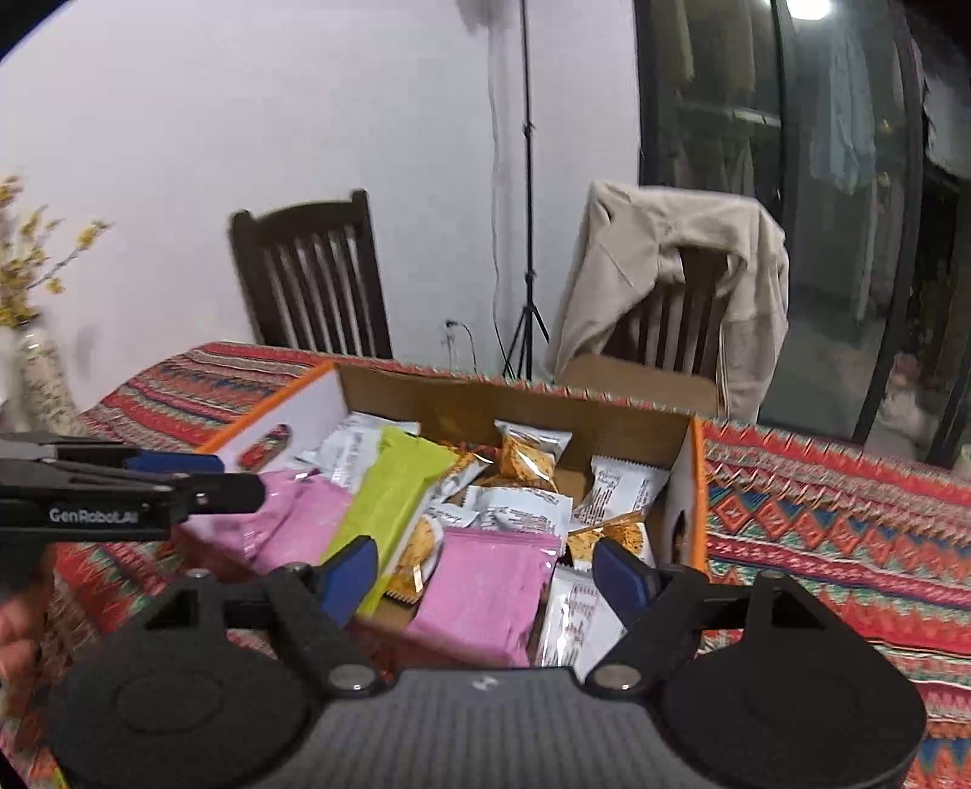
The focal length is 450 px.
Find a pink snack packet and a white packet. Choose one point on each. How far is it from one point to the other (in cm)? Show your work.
Pink snack packet: pixel (480, 604), depth ~ 23.0 cm
White packet: pixel (531, 510), depth ~ 28.5 cm
Gap across the image ~ 5.3 cm
Depth gap = 28.5 - 23.0 = 5.5 cm
Total distance = sqrt(gap across the image**2 + depth gap**2) = sqrt(5.3**2 + 5.5**2) = 7.6 cm
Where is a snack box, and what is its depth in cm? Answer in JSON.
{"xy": [456, 409], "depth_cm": 37.4}
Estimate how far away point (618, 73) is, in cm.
116.1
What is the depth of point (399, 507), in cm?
26.5
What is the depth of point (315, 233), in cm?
85.7
